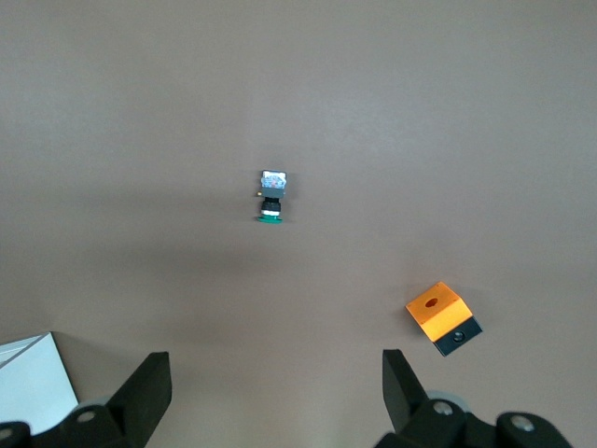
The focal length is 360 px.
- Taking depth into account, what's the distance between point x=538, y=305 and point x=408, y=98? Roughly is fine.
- ~41 centimeters
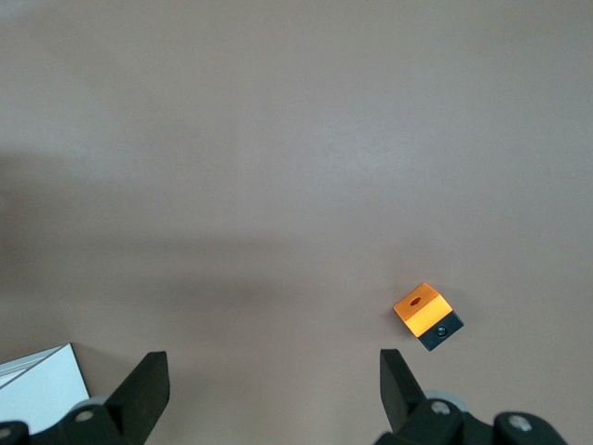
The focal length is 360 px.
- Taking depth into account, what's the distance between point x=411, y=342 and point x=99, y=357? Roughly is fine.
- ~57 centimeters
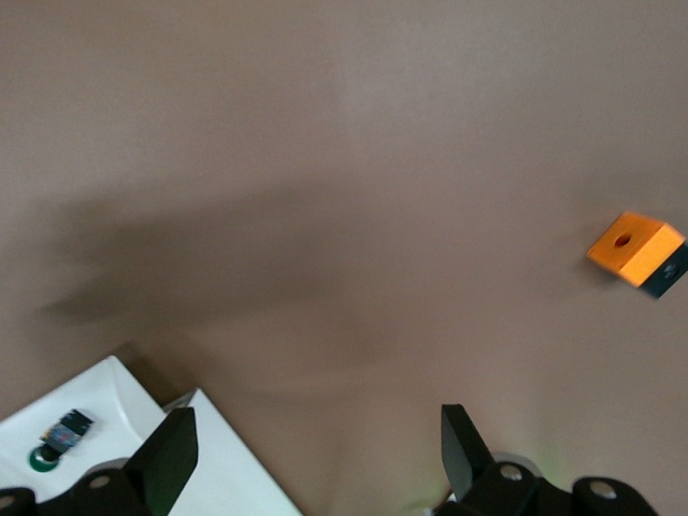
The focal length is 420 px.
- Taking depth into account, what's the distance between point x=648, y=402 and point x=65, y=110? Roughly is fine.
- ~91 centimeters
